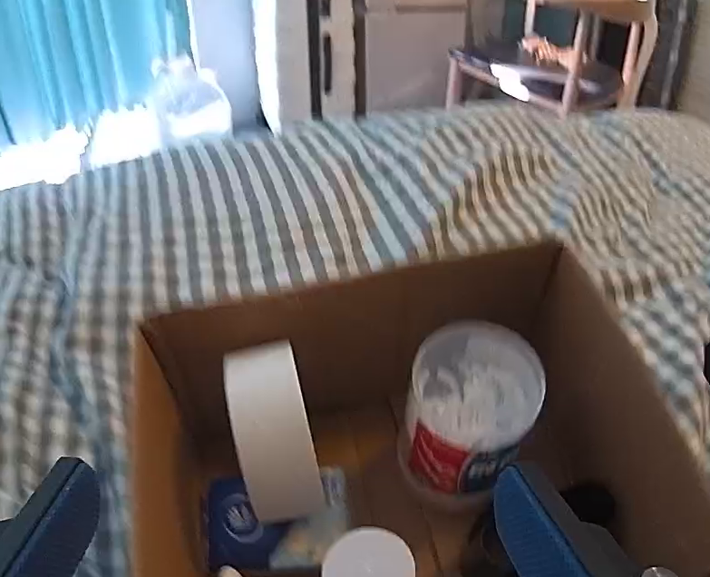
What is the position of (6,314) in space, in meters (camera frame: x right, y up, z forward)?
(-0.262, -0.017, 0.363)

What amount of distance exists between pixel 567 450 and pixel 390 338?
0.394 ft

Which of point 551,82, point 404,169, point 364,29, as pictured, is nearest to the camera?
point 404,169

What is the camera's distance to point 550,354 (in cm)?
29.9

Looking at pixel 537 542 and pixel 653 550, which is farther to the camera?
pixel 653 550

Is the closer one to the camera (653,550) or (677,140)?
(653,550)

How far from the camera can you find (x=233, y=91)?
210.2cm

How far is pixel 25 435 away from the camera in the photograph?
284mm

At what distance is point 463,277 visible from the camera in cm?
27.7

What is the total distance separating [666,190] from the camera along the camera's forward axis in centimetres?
54.6

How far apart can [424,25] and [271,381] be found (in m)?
1.887

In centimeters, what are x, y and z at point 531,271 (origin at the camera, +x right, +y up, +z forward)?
(9.4, 0.9, 28.5)

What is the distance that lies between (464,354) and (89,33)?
84.58 inches

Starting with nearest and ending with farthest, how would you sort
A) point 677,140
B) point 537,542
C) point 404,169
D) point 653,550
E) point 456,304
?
point 537,542
point 653,550
point 456,304
point 404,169
point 677,140

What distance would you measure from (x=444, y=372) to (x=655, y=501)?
116 millimetres

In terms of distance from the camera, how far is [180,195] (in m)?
0.471

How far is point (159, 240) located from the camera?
0.423 metres

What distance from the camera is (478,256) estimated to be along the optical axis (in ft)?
0.885

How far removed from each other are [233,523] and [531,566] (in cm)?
20.2

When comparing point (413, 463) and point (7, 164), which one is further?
point (7, 164)

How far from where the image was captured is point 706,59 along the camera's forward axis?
213.3 centimetres

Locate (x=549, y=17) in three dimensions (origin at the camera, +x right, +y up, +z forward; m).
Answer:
(0.772, 1.041, 1.885)

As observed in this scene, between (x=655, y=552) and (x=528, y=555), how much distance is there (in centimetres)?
17.4
